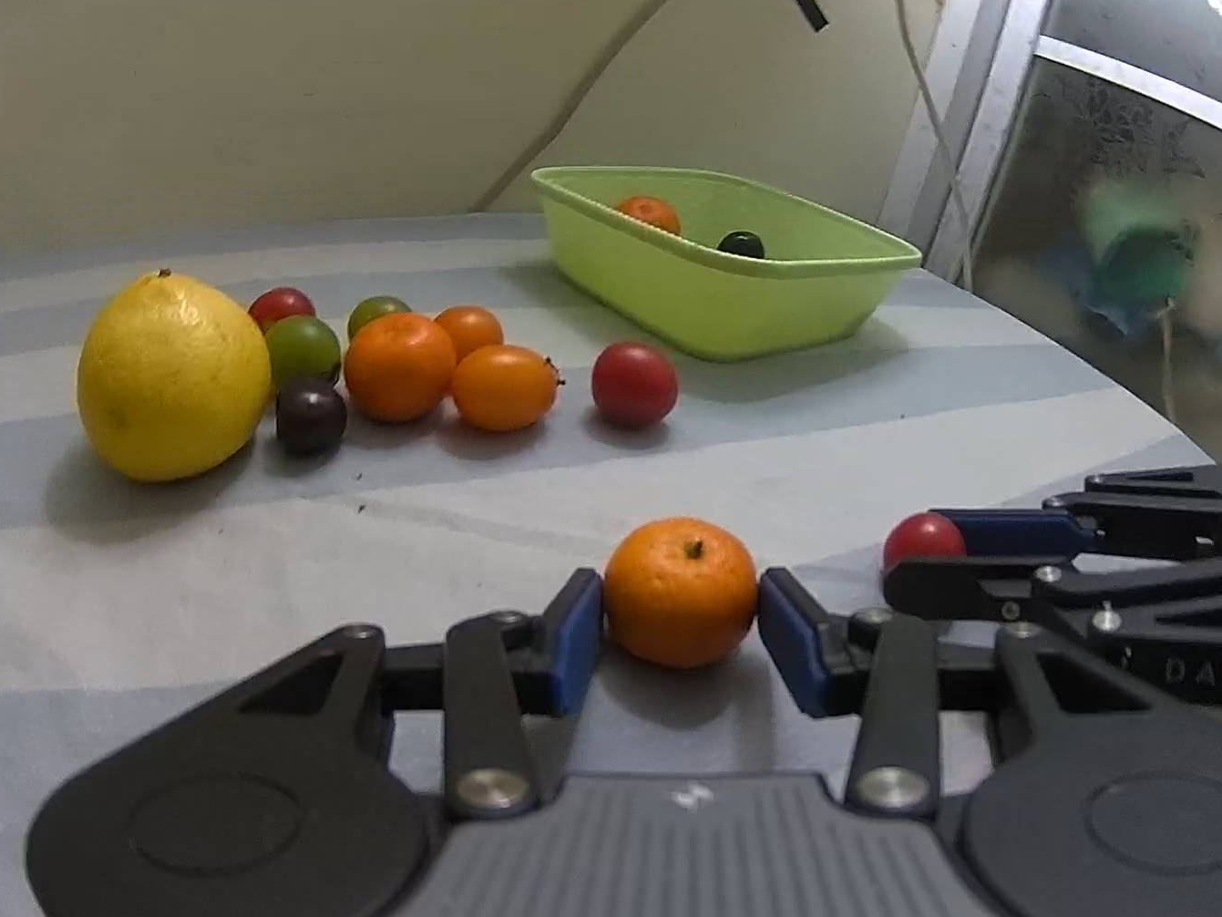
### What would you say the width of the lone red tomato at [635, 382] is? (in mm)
Roughly 30 millimetres.

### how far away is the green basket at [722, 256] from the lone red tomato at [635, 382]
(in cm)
Roughly 6.8 centimetres.

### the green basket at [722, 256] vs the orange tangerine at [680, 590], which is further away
The green basket.

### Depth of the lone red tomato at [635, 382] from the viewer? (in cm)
Roughly 23.2 centimetres.

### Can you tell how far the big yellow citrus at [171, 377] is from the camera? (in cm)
Roughly 14.4 centimetres.

